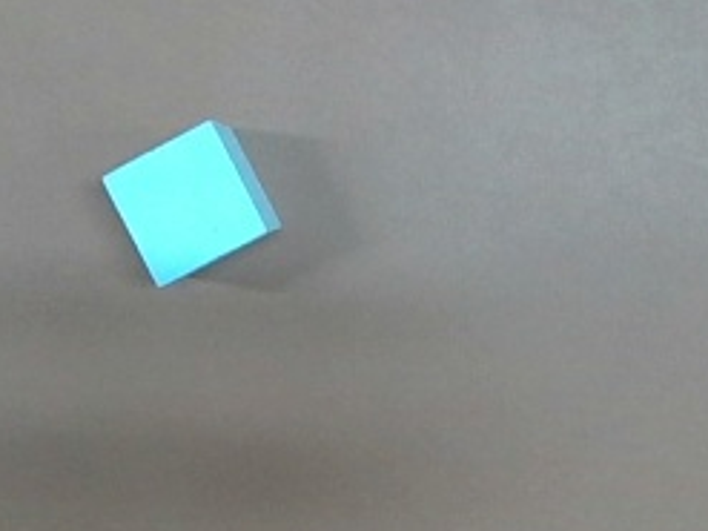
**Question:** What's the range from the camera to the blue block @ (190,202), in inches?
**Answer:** 20.4 inches

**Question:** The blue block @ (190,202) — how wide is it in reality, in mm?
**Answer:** 65 millimetres

